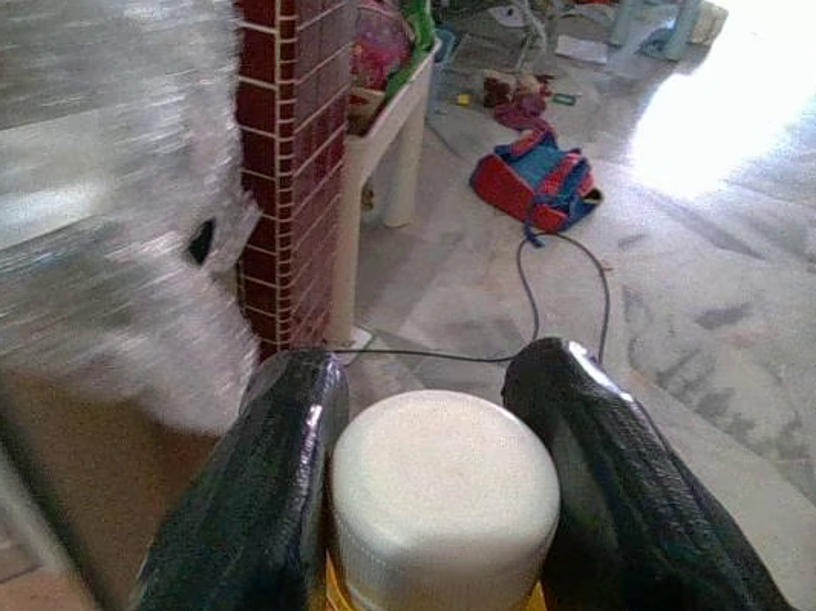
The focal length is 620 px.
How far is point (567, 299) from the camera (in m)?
1.240
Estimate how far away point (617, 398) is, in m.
0.073
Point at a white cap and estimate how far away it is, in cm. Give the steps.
Location: (446, 495)
Opposite edges: (334, 519), (556, 519)
Apparent span = 556 - 334 = 222 px
Physical span ~ 2.4 cm
Depth = focal length * physical span / apparent span = 620 * 2.4 / 222 = 6.7 cm
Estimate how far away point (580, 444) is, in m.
0.069
